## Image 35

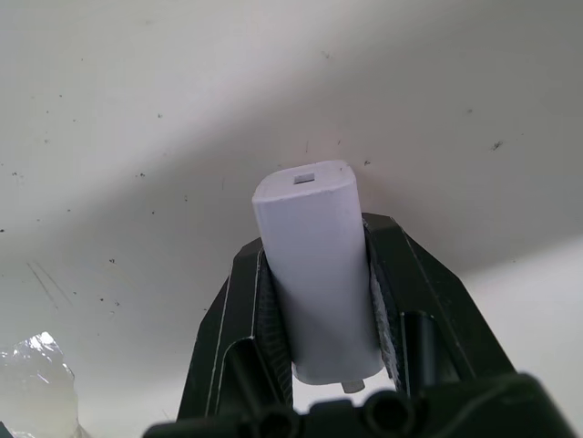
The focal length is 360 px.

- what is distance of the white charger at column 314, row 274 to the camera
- approximately 7 cm
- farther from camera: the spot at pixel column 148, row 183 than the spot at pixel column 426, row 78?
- yes
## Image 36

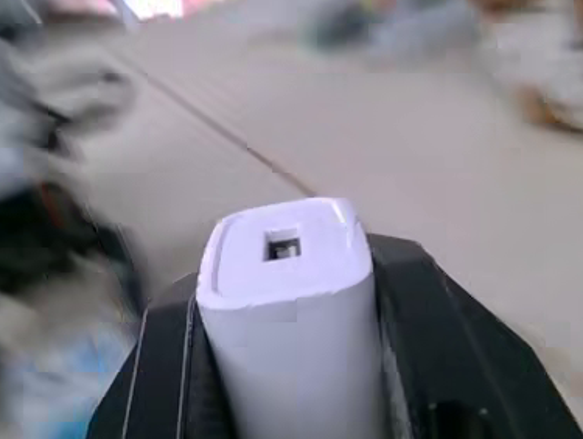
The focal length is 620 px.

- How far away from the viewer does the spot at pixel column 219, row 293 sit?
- approximately 7 cm
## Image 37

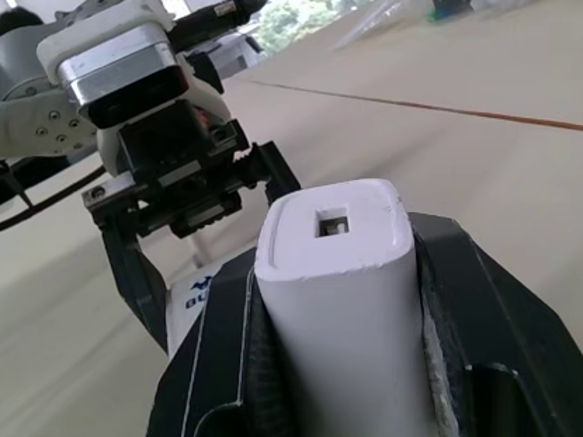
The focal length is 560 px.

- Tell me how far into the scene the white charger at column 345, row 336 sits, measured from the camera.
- approximately 7 cm
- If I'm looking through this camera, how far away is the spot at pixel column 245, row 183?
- approximately 26 cm
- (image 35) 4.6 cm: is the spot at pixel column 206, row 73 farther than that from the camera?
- yes
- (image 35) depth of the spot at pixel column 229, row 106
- approximately 10 cm
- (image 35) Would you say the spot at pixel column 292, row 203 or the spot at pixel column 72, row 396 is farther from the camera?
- the spot at pixel column 72, row 396
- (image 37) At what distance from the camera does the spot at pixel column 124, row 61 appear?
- approximately 19 cm
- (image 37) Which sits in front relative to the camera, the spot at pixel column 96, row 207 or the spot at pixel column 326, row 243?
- the spot at pixel column 326, row 243
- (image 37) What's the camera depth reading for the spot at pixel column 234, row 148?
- approximately 24 cm
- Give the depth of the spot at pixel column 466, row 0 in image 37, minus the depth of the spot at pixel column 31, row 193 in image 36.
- 30 cm
